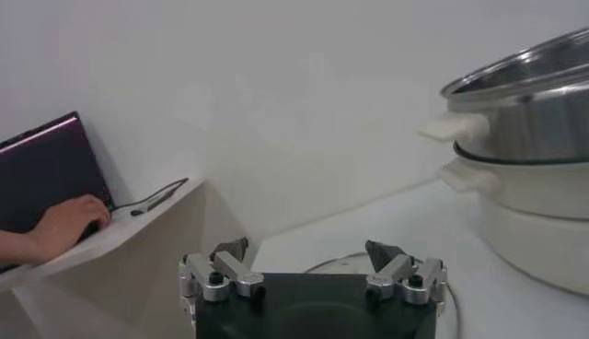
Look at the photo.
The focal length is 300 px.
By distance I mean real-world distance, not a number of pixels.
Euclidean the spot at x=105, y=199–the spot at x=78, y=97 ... 9.9 inches
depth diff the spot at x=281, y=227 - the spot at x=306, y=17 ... 4.9 inches
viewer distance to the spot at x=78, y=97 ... 28.1 inches
